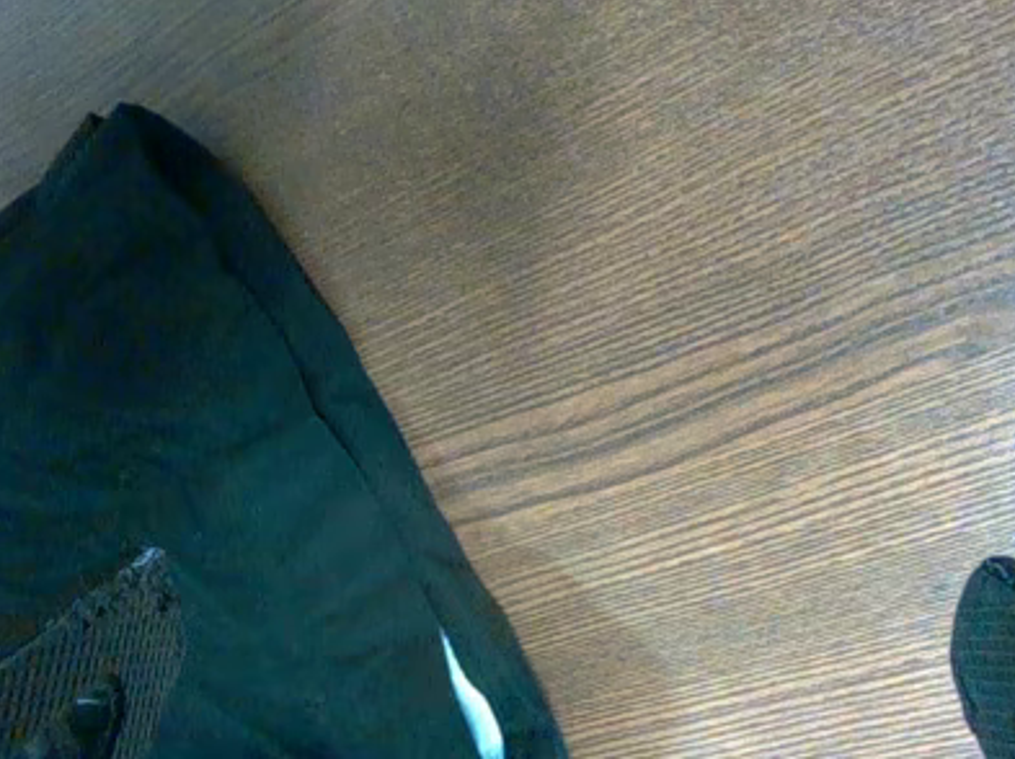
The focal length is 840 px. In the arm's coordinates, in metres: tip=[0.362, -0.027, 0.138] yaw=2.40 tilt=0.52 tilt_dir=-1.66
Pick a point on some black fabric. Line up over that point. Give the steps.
Black fabric: at (99, 398)
Spot straight below the gripper: (744, 407)
Gap right in the image ≈ -0.238 m
Gap up in the image ≈ -0.012 m
Image right, in the arm's axes = (cos(yaw), sin(yaw)) = (cos(2.40), sin(2.40)) = (-0.737, 0.675)
Image up, in the arm's axes = (-sin(yaw), cos(yaw)) = (-0.675, -0.737)
Move = gap right × image right + gap up × image up = -0.238 × (-0.737, 0.675) + (-0.012) × (-0.675, -0.737) = (0.184, -0.152) m
Goal = tip + move = (0.362, -0.027) + (0.184, -0.152) = (0.546, -0.179) m
Distance to move = √(0.184² + (-0.152)²) = 0.239 m
Lined up before moving (within 0.02 m)? 0.239 ≥ 0.02, so no
